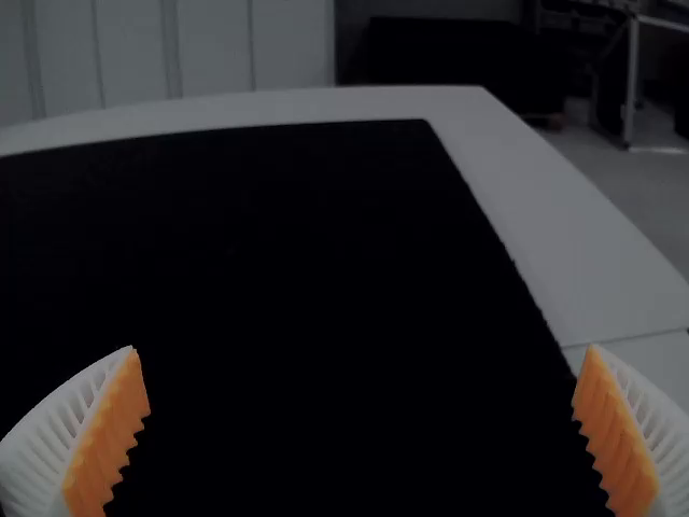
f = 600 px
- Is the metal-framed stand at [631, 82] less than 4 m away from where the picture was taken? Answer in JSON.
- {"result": true}
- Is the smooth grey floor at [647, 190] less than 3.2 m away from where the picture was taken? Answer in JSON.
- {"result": true}
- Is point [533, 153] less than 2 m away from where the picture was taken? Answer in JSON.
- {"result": true}
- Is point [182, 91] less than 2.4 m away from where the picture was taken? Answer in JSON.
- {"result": false}
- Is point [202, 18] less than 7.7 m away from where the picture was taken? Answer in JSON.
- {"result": true}
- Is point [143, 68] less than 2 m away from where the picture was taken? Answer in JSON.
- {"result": false}
